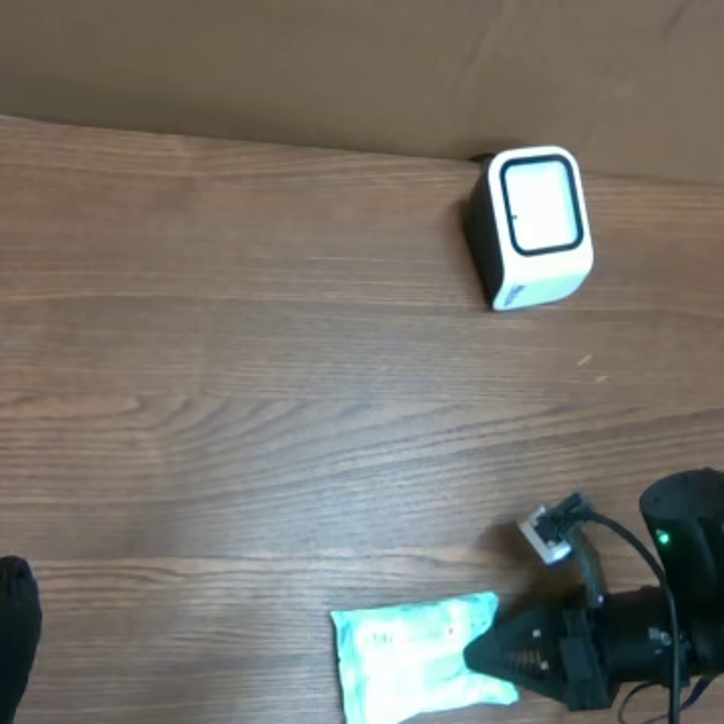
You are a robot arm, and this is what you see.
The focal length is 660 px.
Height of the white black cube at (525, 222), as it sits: 91 mm.
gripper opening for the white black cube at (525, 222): 108 mm.
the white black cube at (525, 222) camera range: 560 mm.
